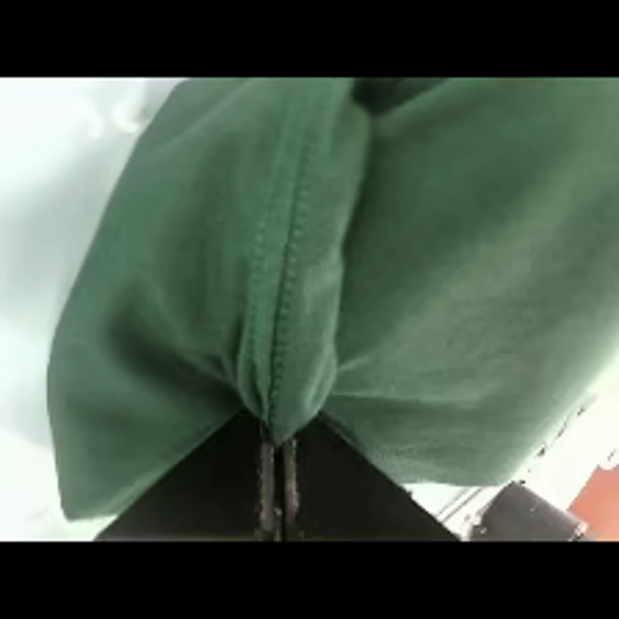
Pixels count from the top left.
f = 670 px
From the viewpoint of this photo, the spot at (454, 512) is 524 mm away.
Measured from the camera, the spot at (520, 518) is 589 mm away.
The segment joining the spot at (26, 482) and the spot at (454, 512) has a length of 407 mm.
